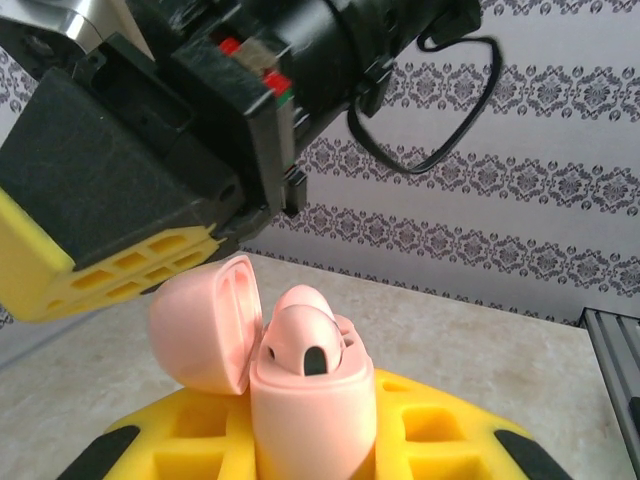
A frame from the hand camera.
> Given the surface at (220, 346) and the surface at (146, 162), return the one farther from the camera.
The surface at (146, 162)
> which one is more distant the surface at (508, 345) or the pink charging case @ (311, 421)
The surface at (508, 345)
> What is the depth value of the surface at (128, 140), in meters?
~0.102 m
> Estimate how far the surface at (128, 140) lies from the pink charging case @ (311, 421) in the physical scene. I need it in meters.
~0.084 m
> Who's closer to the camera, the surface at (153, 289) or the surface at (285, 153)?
The surface at (285, 153)
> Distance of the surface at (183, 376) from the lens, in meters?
~0.065 m
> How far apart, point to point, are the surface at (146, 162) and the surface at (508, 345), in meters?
~0.591 m
